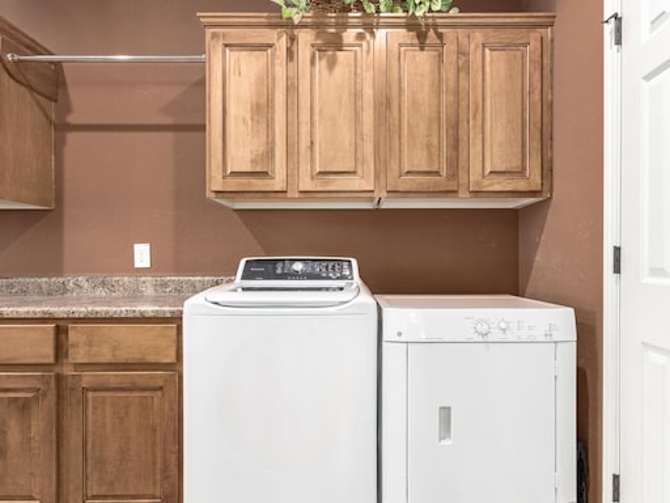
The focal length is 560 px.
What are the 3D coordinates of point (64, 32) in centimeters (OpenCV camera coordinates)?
(-132, -107, 281)

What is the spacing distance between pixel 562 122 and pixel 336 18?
0.99 metres

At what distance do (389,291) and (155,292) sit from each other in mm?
1147

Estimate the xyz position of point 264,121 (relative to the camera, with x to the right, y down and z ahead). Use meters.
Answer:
(-0.29, -0.53, 2.30)

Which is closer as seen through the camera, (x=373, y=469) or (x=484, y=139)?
(x=373, y=469)

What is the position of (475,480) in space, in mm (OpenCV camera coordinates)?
(460, 746, 1794)

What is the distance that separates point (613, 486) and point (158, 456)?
1634 millimetres

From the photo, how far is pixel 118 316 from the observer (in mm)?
2203

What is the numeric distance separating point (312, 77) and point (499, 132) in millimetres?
800

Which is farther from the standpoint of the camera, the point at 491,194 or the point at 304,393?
the point at 491,194

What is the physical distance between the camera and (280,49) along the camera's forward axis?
7.53ft

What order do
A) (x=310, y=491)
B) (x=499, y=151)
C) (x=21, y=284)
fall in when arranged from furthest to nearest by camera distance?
(x=21, y=284) → (x=499, y=151) → (x=310, y=491)

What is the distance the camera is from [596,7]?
186 cm

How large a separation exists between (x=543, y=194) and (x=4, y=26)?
7.75 ft

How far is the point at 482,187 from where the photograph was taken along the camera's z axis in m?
2.29

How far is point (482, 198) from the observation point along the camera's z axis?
2367 mm

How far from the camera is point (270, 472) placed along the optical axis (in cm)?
185

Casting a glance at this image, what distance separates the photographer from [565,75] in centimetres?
212

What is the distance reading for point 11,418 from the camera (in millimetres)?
2190

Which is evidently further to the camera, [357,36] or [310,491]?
[357,36]

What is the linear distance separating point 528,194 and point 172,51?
1.84 metres

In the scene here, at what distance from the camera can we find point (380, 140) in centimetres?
229

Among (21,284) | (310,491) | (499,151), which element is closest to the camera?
(310,491)
